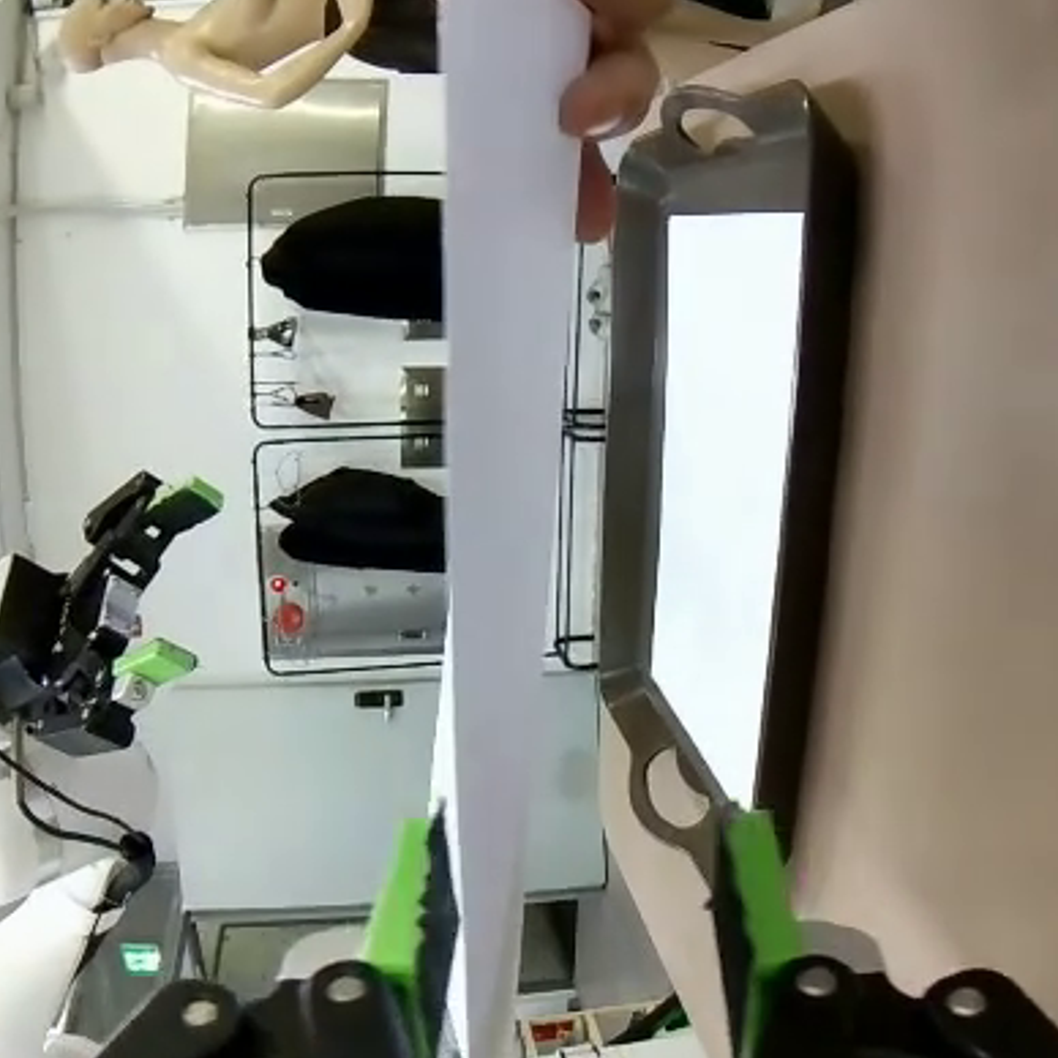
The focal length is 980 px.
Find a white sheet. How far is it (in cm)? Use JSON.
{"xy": [734, 268], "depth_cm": 48.7}
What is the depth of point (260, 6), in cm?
163.1
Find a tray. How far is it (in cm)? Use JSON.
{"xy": [710, 628], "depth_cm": 55.2}
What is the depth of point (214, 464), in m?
3.867
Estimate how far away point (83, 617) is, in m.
0.465
